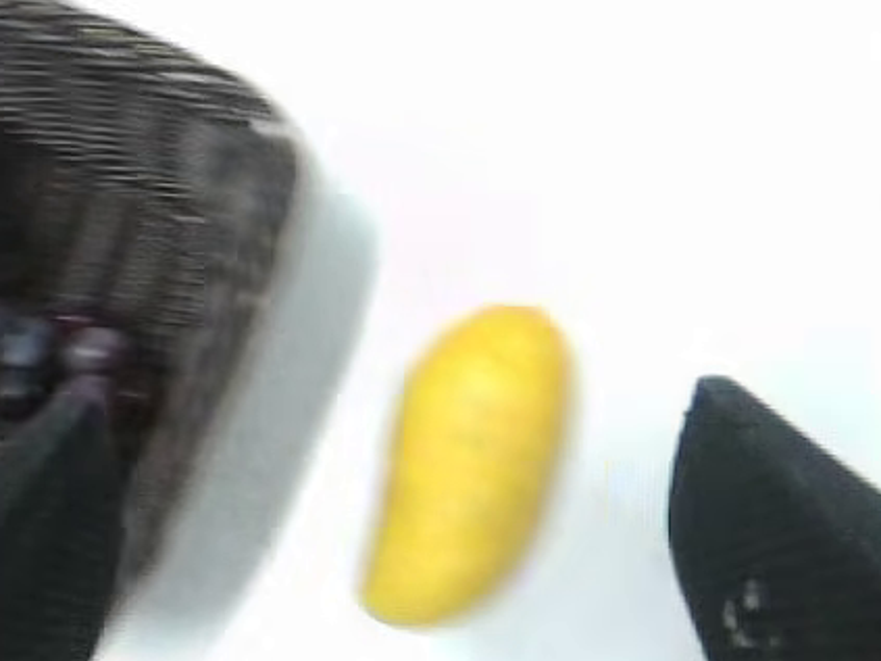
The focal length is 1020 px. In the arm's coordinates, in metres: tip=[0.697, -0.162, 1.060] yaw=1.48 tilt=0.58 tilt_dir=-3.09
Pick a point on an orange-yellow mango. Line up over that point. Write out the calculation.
Orange-yellow mango: pixel (471, 457)
Where the gripper would land: (445, 428)
Error right in the image ≈ 0.009 m
Error up in the image ≈ -0.009 m
Image right, in the arm's axes = (cos(yaw), sin(yaw)) = (cos(1.48), sin(1.48)) = (0.091, 0.996)
Image up, in the arm's axes = (-sin(yaw), cos(yaw)) = (-0.996, 0.091)
Move = error right × image right + error up × image up = 0.009 × (0.091, 0.996) + (-0.009) × (-0.996, 0.091) = (0.010, 0.008) m
Goal = tip + move = (0.697, -0.162) + (0.010, 0.008) = (0.707, -0.154) m
Distance to move = √(0.010² + 0.008²) = 0.013 m
Lined up already (within 0.02 m)? 0.013 < 0.02, so yes
